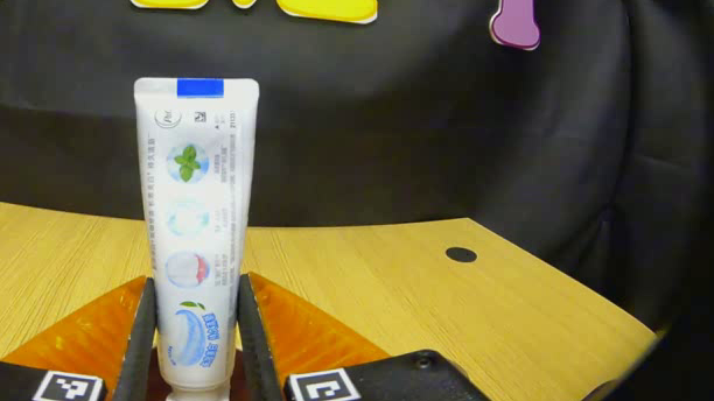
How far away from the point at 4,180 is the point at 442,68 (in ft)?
2.26

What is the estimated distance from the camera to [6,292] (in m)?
0.22

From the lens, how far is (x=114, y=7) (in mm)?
323

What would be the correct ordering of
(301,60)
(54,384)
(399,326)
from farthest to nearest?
(301,60) → (399,326) → (54,384)

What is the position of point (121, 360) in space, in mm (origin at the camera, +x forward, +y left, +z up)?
(82, 58, -56)

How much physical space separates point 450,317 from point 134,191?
435 millimetres

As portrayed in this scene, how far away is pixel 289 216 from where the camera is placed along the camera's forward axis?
0.54 meters

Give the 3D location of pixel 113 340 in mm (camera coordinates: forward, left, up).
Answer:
(91, 67, -54)

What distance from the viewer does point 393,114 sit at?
1.775 ft

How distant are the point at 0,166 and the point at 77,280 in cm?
25.6

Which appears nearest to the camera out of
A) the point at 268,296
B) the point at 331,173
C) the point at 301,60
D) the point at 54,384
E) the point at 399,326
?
the point at 54,384

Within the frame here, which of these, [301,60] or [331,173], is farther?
[331,173]

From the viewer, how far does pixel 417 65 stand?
0.53m

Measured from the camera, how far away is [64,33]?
12.04 inches

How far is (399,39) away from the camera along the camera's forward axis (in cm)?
50.0

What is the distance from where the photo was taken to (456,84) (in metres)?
0.57

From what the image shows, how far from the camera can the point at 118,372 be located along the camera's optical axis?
76 mm

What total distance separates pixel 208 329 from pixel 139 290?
34 mm

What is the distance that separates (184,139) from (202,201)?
22mm

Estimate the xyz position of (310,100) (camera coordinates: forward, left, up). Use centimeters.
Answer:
(47.3, 5.7, 14.7)

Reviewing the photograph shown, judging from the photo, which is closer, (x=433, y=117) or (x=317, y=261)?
(x=317, y=261)

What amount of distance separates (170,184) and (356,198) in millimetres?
485

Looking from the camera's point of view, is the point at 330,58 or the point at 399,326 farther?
the point at 330,58
